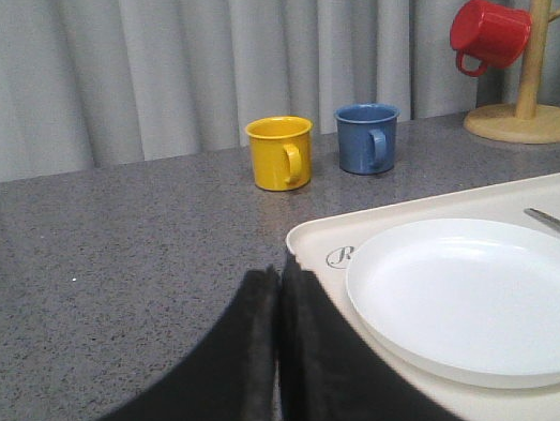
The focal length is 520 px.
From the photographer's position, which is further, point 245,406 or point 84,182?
point 84,182

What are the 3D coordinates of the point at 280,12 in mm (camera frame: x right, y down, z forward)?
(0, -274, 716)

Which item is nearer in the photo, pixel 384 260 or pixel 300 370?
pixel 300 370

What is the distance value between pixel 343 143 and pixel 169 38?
10.47 inches

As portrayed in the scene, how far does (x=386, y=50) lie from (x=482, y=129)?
0.180 metres

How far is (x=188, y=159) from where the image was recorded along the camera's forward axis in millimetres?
743

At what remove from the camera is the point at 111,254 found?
0.504 m

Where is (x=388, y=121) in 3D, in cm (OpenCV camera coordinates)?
(12.5, -10.3, 60.4)

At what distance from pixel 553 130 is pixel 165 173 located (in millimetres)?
515

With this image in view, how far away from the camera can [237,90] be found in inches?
29.17

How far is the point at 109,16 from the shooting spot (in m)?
0.661

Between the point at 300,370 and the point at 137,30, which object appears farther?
the point at 137,30

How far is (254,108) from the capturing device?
0.750 metres

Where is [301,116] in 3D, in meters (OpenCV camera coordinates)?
(0.032, -0.143, 0.790)

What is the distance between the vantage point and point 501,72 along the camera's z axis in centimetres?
83.7

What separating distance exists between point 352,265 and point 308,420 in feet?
1.137

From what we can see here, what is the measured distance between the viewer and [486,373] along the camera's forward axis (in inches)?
12.28

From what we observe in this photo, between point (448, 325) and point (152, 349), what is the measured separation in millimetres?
207

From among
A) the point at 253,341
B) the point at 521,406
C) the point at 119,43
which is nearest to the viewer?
the point at 253,341

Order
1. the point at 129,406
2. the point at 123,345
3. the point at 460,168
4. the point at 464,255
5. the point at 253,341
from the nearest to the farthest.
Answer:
1. the point at 129,406
2. the point at 253,341
3. the point at 123,345
4. the point at 464,255
5. the point at 460,168

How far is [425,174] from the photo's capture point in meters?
0.623

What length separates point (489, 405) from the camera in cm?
30.7

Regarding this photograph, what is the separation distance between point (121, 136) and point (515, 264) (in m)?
0.532
